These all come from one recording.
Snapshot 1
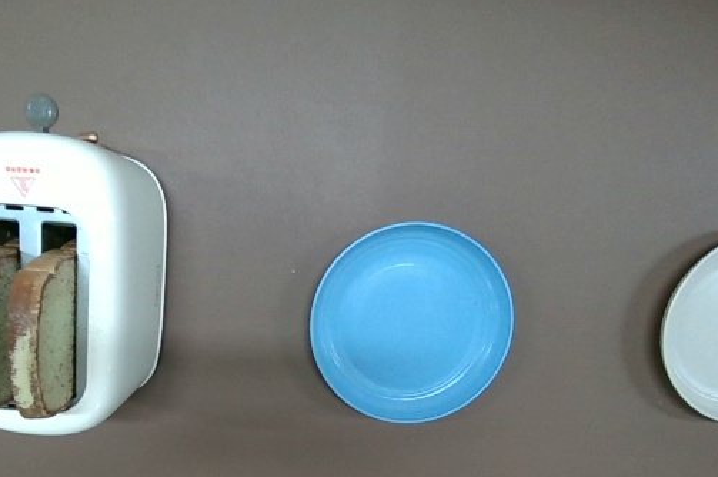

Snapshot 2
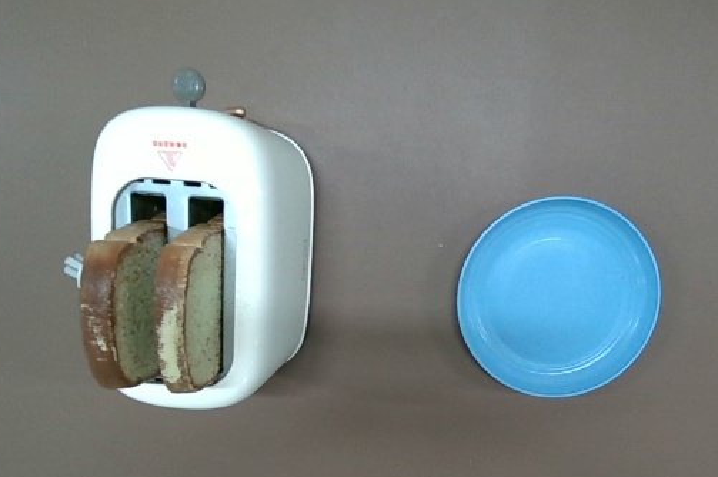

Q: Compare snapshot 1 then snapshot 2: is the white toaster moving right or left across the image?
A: Right
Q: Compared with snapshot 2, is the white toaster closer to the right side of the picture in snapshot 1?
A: No
